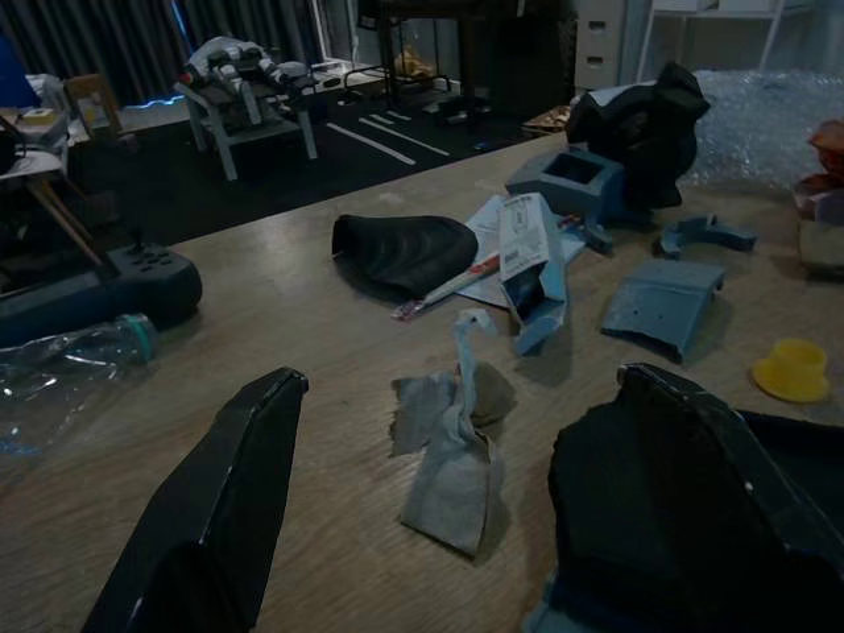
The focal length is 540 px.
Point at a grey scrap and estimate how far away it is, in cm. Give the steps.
Pixel: (657, 306)
Edges: (623, 284), (700, 314)
Apparent span = sqrt((700 - 623)^2 + (314 - 284)^2) = 83 px
Actual span: about 4.7 cm
Distance from the camera = focal length * actual span / apparent span = 540 * 4.7 / 83 = 30.6 cm
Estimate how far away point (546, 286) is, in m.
0.300
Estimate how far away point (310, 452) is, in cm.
25.3
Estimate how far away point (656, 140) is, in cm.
37.8
